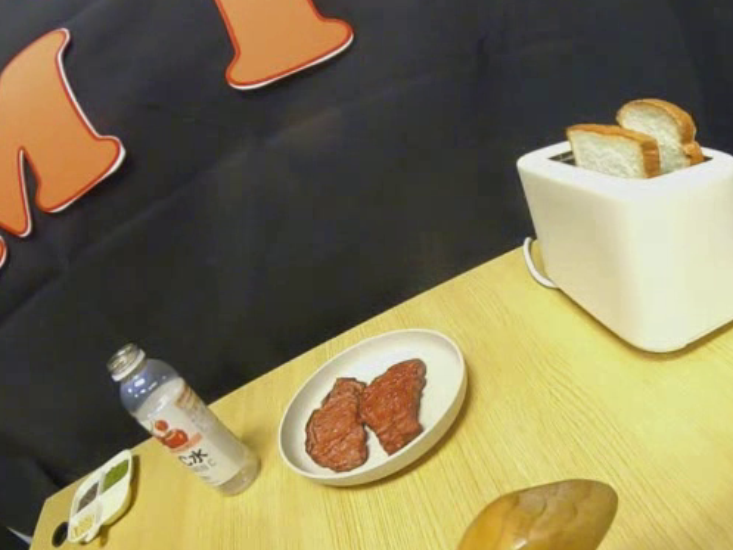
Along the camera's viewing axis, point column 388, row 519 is 30 cm out.
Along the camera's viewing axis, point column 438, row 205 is 61 cm out.
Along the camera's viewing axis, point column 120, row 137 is 53 cm out.
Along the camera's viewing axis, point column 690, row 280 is 27 cm out.
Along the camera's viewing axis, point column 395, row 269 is 63 cm out.
